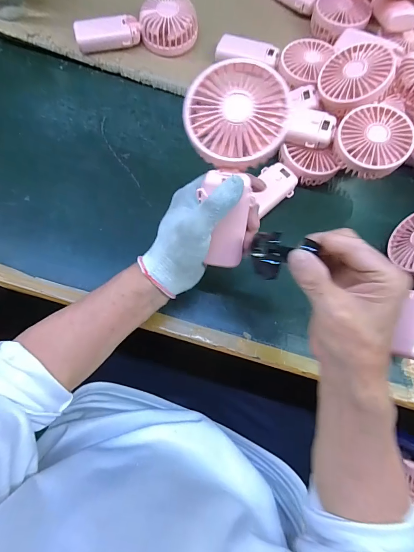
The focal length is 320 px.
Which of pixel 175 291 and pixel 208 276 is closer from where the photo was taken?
pixel 175 291

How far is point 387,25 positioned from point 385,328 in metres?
0.479

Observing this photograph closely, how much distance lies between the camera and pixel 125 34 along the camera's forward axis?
470 mm

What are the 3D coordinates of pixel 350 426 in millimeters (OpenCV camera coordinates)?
(123, 129, 287)

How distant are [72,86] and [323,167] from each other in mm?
391

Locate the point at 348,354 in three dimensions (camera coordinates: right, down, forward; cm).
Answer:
(10.7, 5.9, 24.9)

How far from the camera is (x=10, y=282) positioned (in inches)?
15.07

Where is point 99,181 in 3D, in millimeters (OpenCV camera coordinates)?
(-148, -130, 437)

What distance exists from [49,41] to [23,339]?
1.491 feet

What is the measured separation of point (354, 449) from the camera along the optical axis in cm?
29.4

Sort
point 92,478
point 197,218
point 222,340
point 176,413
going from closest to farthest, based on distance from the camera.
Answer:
1. point 197,218
2. point 92,478
3. point 222,340
4. point 176,413

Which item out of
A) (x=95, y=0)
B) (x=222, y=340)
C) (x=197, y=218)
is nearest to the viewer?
(x=197, y=218)

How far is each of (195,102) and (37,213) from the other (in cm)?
26.1

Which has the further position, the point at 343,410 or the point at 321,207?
the point at 321,207

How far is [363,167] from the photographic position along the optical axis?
0.391 meters

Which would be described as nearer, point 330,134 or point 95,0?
point 330,134

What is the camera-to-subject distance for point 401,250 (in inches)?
16.21

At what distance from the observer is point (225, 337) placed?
387 mm

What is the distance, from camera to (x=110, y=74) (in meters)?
0.497

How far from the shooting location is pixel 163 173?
448 millimetres

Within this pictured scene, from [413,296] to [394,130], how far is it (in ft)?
0.650

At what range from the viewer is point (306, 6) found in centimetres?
52.7

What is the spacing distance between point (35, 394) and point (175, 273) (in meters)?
0.177
